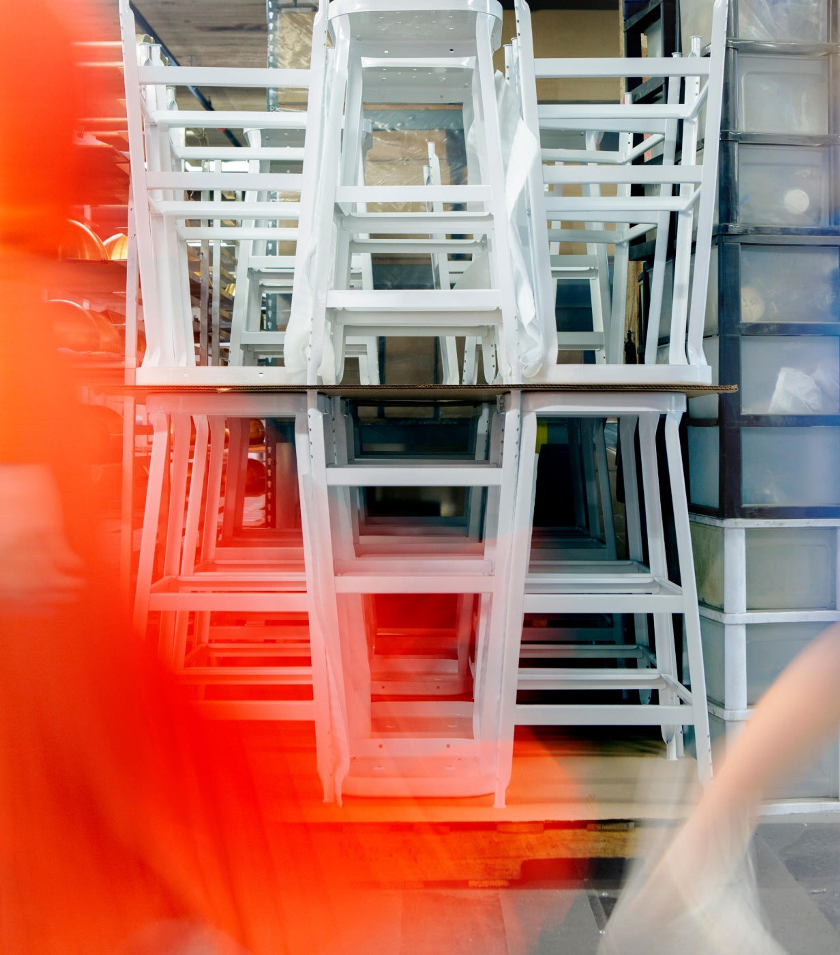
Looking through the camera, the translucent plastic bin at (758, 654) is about 7.5ft away.
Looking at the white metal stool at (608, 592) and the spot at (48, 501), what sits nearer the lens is the spot at (48, 501).
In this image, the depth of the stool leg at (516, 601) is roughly 6.6ft.
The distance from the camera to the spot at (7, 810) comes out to 4.5ft.
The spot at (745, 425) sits 7.4ft from the camera.
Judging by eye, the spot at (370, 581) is 6.6ft from the camera.
